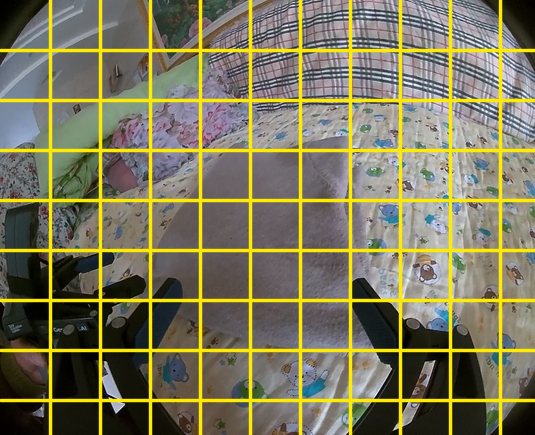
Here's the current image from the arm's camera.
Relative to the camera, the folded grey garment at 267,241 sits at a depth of 17.2 cm.
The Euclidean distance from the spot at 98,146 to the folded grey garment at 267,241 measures 60.5 cm.
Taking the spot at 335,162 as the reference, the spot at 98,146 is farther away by 21.1 cm.
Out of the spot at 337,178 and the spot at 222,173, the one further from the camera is the spot at 222,173.
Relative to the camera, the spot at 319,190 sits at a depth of 18.9 cm.
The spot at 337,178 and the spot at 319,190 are 2.5 cm apart.
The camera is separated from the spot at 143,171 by 54.1 cm.
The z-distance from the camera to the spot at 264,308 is 14.2 cm.
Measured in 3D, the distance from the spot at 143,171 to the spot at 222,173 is 42.0 cm.
